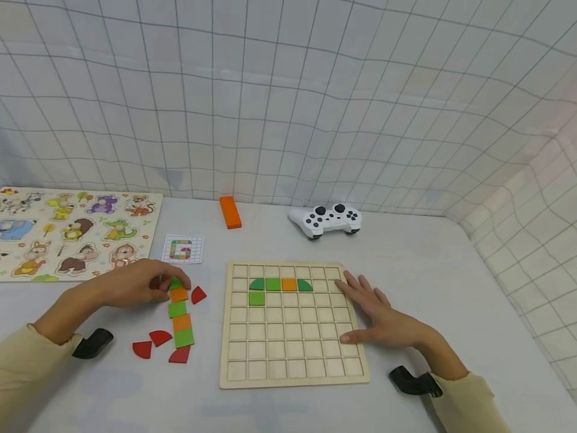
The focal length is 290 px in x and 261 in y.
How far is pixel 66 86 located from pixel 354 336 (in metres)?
0.614

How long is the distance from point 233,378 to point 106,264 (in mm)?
291

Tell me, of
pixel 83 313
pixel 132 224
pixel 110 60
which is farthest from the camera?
pixel 132 224

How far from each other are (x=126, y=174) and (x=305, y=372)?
510 mm

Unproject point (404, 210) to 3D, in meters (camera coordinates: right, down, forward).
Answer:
(0.287, -0.015, 0.719)

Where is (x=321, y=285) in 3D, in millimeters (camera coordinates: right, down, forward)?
(60, 140, 530)

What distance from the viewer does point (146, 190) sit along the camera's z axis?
598mm

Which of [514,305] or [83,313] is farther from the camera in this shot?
[514,305]

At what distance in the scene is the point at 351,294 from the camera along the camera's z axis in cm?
51.8

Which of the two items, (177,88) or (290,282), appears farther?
(290,282)

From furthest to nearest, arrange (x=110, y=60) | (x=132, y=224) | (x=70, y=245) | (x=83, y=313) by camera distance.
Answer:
1. (x=132, y=224)
2. (x=70, y=245)
3. (x=110, y=60)
4. (x=83, y=313)

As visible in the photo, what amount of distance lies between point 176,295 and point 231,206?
0.228 metres

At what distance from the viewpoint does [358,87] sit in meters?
0.465

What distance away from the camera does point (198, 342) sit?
16.69 inches

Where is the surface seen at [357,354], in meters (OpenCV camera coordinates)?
(0.109, 0.242, 0.456)

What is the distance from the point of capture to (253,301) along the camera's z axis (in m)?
0.483

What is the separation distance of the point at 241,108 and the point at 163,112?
127 mm

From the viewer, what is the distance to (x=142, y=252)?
1.655 ft

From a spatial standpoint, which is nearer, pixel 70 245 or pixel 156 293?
pixel 156 293

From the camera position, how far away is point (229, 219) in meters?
0.591

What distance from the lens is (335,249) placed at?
59.9 centimetres

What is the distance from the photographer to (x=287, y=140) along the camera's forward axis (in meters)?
0.534

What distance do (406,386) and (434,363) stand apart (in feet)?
0.184
